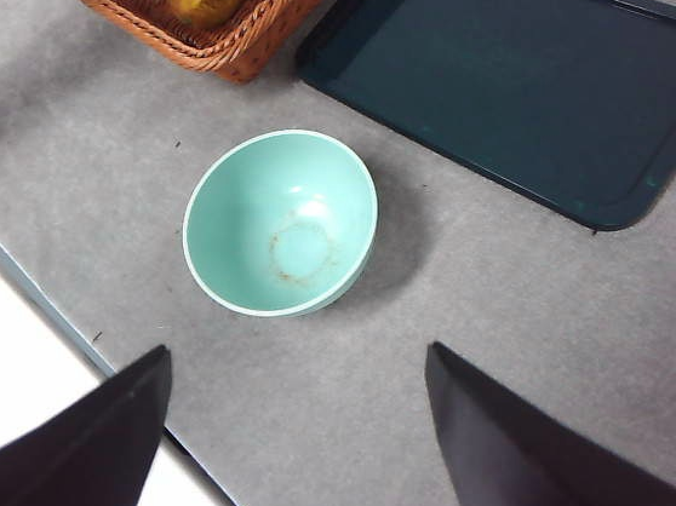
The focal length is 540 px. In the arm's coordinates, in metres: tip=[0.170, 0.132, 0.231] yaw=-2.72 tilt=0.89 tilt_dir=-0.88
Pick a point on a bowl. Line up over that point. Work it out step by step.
Bowl: pixel (282, 226)
Spot straight below the gripper: (412, 455)
Gap right in the picture ≈ -0.075 m
Gap up in the picture ≈ 0.148 m
Picture right, in the arm's axes = (cos(yaw), sin(yaw)) = (cos(-2.72), sin(-2.72)) = (-0.912, -0.409)
Picture up, in the arm's axes = (-sin(yaw), cos(yaw)) = (0.409, -0.912)
Move = gap right * picture right + gap up * picture up = -0.075 * (-0.912, -0.409) + 0.148 * (0.409, -0.912) = (0.129, -0.104) m
Target = tip + move = (0.170, 0.132) + (0.129, -0.104) = (0.299, 0.028) m
Distance to move = sqrt(0.129^2 + (-0.104)^2) = 0.166 m
Lined up already (within 0.02 m)? 0.166 >= 0.02, so no
